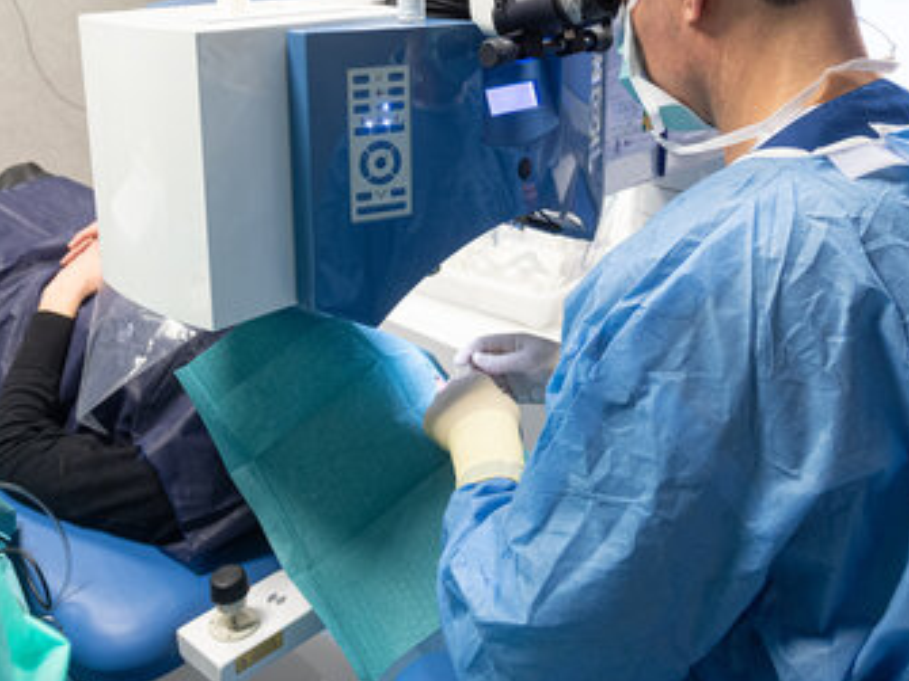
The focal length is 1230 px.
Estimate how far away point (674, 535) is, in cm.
96.2
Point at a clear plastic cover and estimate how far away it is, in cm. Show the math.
Position in the image: (123, 348)
Endpoints: (77, 419), (153, 313)
Apparent span = √((153 - 77)² + (419 - 313)²) = 130 px
Actual span ≈ 16.6 cm
Depth = focal length × actual span / apparent span = 1230 × 16.6 / 130 = 157.1 cm
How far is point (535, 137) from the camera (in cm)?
137.1
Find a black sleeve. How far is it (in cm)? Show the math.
Position in the image: (69, 454)
Endpoints: (9, 370), (142, 541)
Apparent span = √((142 - 9)² + (541 - 370)²) = 217 px
Actual span ≈ 26.8 cm
Depth = focal length × actual span / apparent span = 1230 × 26.8 / 217 = 151.9 cm
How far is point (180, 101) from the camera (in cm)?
114.3
